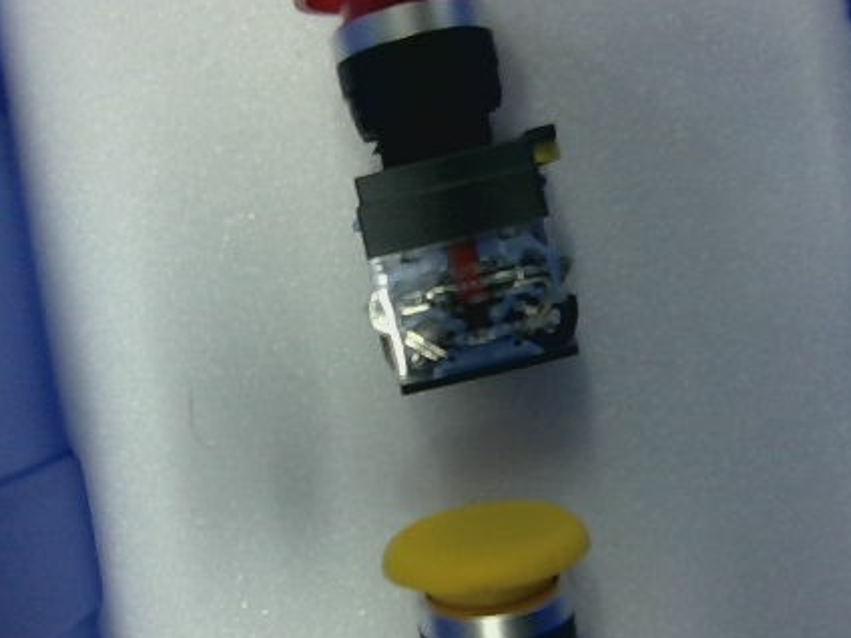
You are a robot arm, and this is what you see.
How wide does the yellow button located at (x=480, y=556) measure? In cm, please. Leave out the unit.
3.7
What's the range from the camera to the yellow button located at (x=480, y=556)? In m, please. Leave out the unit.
0.169
